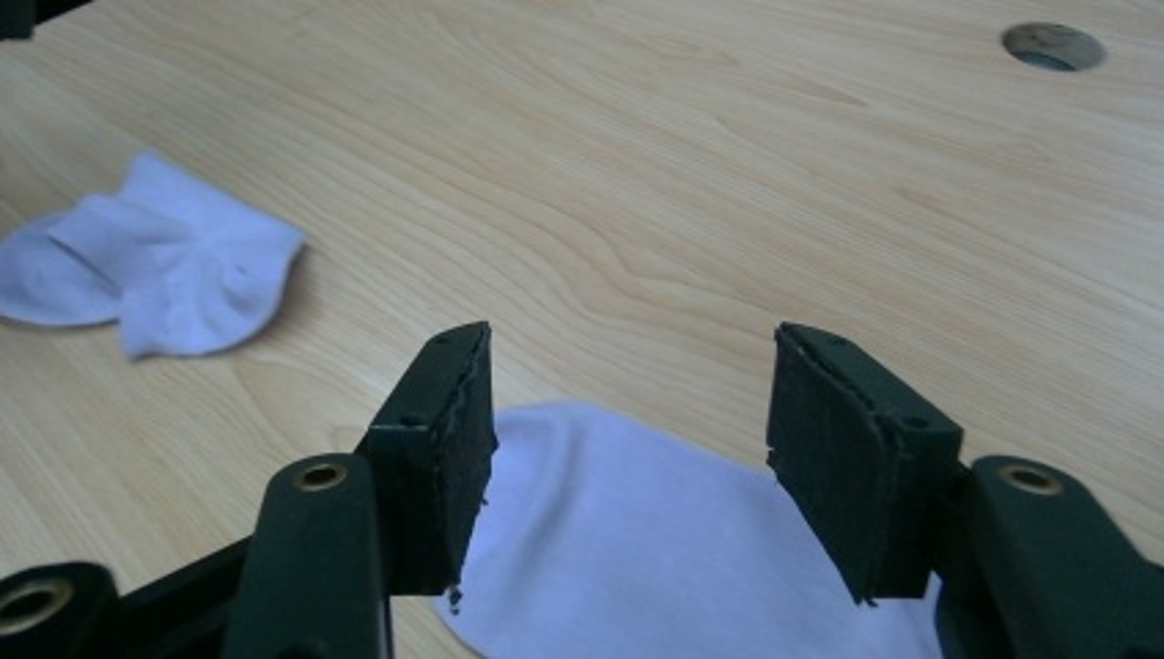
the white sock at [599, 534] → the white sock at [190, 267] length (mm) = 203
